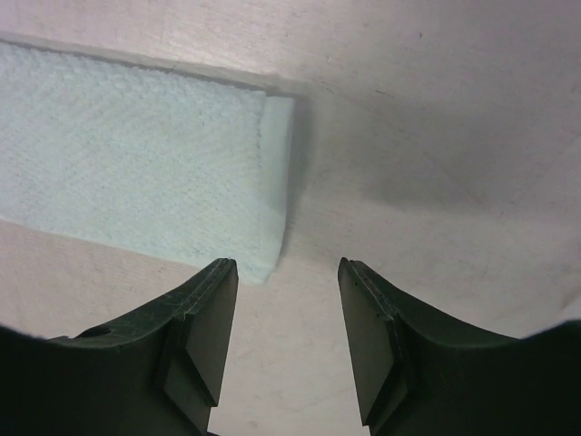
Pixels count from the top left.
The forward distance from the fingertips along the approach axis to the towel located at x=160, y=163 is 2.3 in.
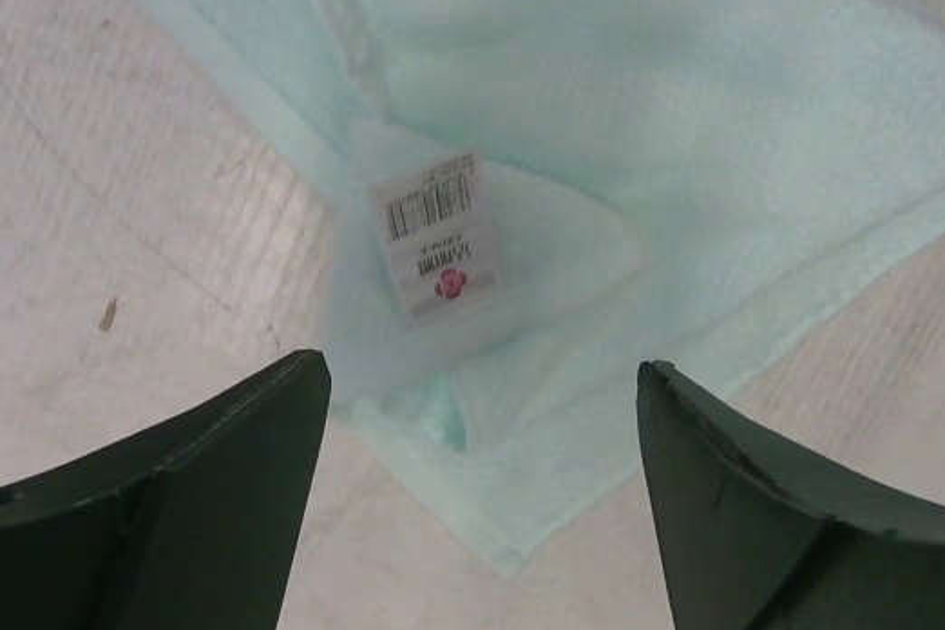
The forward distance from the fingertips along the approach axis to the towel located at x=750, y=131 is 4.3 in.
